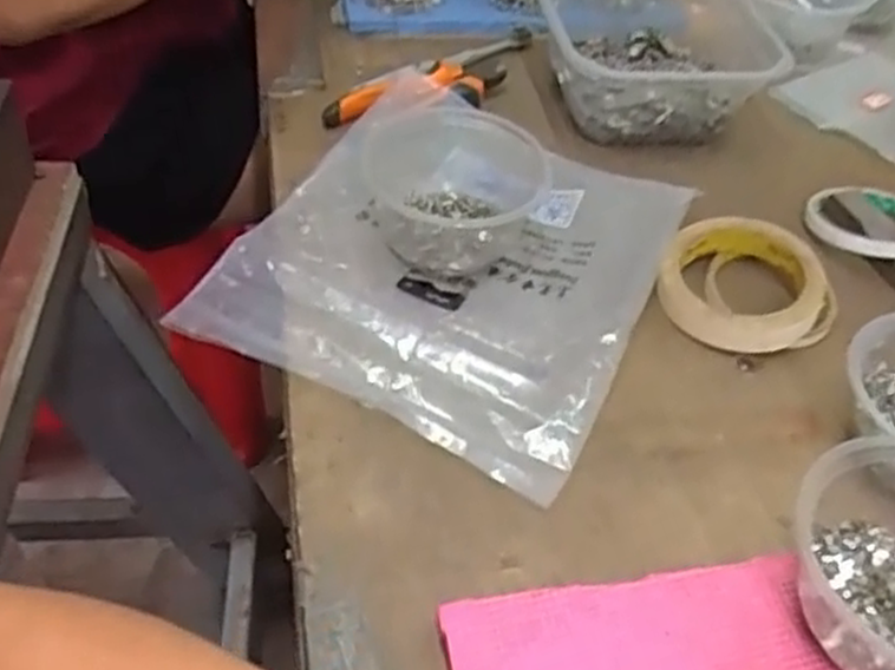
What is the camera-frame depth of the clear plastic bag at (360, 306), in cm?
57.7
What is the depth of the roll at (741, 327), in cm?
58.3
